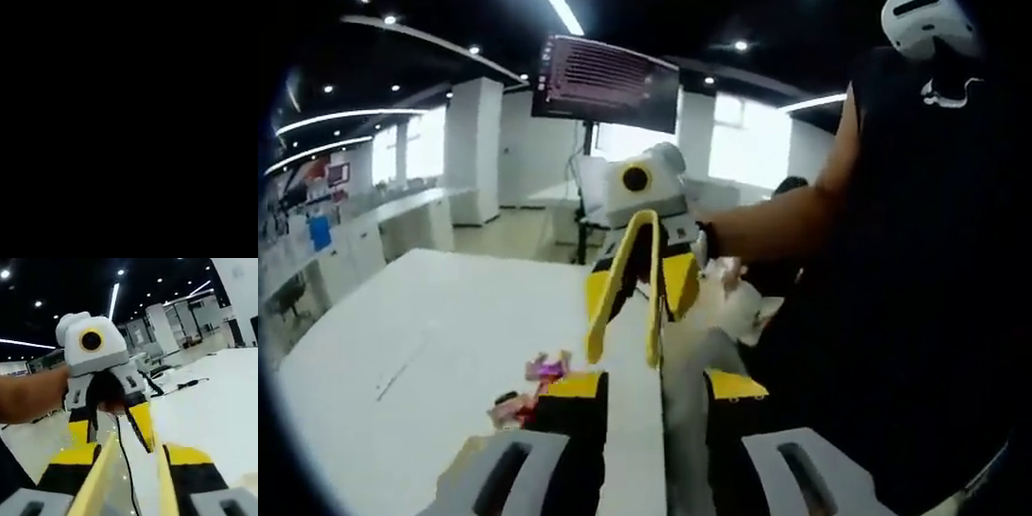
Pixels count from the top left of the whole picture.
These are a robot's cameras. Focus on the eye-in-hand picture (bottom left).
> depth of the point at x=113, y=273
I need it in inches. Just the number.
138.8
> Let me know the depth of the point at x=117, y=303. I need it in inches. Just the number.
193.5
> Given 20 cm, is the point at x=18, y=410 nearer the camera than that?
No
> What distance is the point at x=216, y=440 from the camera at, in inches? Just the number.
22.8
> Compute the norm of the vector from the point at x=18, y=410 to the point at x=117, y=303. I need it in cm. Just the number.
509.5
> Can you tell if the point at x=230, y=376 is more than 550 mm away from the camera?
Yes
